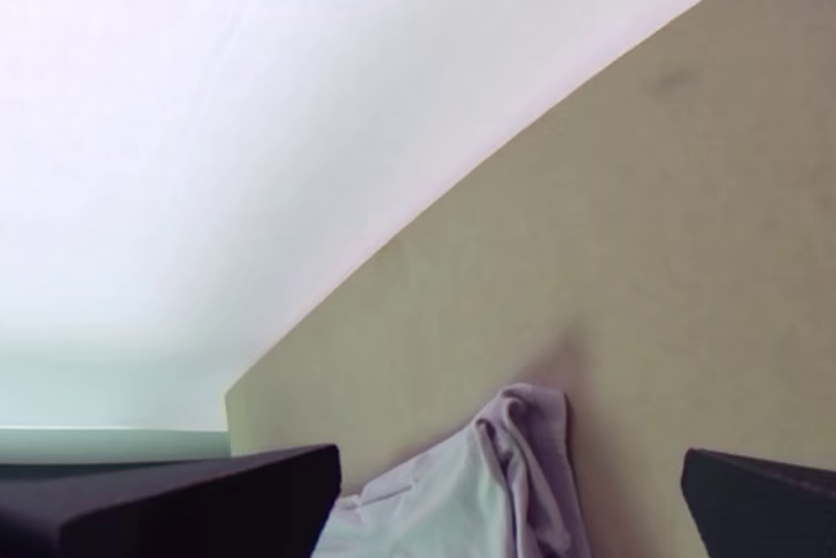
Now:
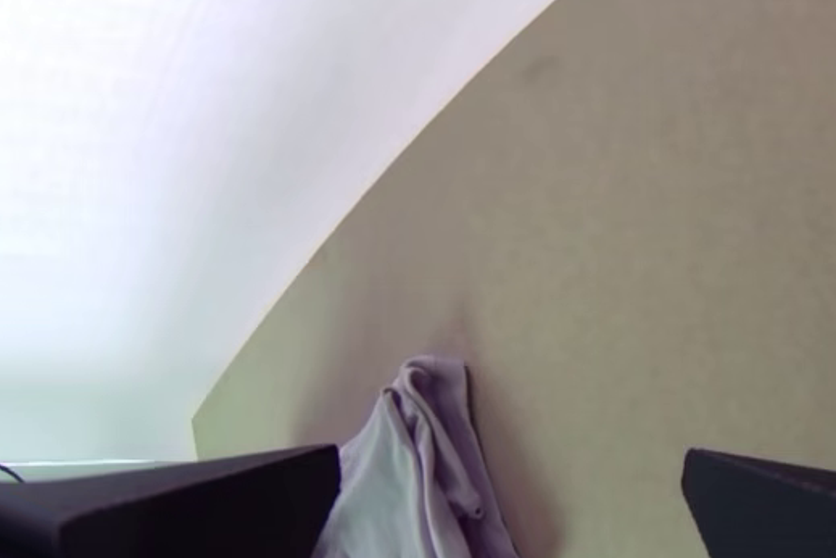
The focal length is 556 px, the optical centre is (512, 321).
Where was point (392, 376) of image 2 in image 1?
[481, 399]
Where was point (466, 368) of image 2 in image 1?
[566, 399]
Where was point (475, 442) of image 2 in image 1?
[571, 479]
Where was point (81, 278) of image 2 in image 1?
[119, 256]
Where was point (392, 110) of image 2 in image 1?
[488, 100]
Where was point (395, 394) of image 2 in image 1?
[489, 426]
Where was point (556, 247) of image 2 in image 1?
[686, 285]
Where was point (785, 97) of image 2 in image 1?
out of view
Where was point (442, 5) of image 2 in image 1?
out of view
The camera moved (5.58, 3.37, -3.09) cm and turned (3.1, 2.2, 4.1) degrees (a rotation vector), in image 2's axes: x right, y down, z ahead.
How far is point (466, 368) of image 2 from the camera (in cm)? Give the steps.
Match in image 1: (566, 399)
Lens distortion: small
Corrected for the turn = (566, 399) rotated by (-3.1, -2.2, -4.1) degrees = (551, 426)
Parallax in x = 551 − 466 = 85 px
Pixels from centre = 551 − 512 = 39 px
Depth = (focal length × move right − pixels from centre × move ahead) ÷ parallax = (556 × 5.58 − 39 × (-3.09)) ÷ 85 = (3102.48 − (-120.51)) ÷ 85 = 3222.99 ÷ 85 = 37.9 cm
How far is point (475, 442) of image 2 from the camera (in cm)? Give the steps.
Match in image 1: (571, 479)
Lens distortion: small
Corrected for the turn = (571, 479) rotated by (-3.1, -2.2, -4.1) degrees = (563, 507)
Parallax in x = 563 − 475 = 88 px
Pixels from centre = 563 − 512 = 51 px
Depth = (focal length × move right − pixels from centre × move ahead) ÷ parallax = (556 × 5.58 − 51 × (-3.09)) ÷ 88 = (3102.48 − (-157.59)) ÷ 88 = 3260.07 ÷ 88 = 37.0 cm
